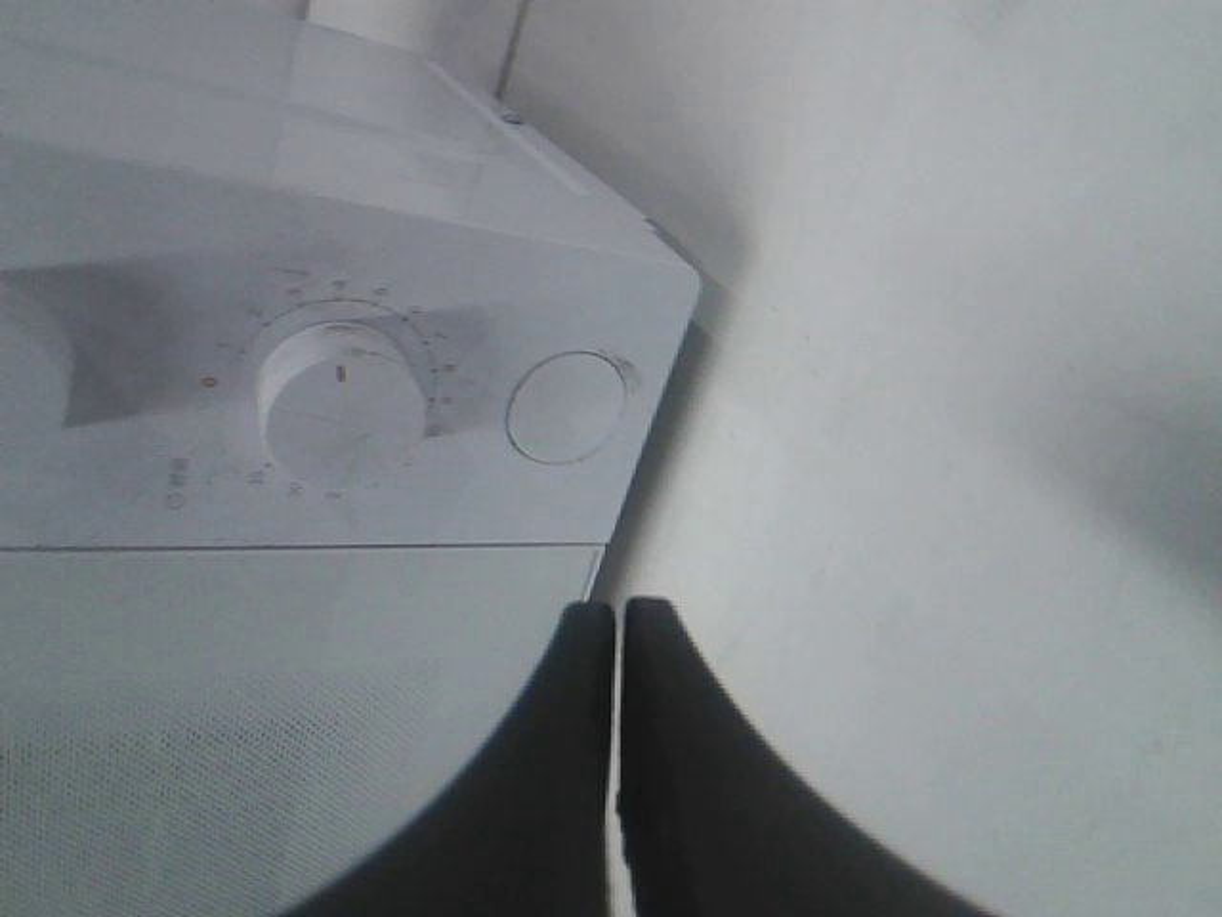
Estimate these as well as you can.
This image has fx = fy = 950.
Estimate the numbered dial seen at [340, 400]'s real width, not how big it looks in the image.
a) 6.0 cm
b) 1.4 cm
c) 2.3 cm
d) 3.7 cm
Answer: d
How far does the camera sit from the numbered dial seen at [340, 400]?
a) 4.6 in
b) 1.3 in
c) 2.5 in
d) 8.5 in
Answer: d
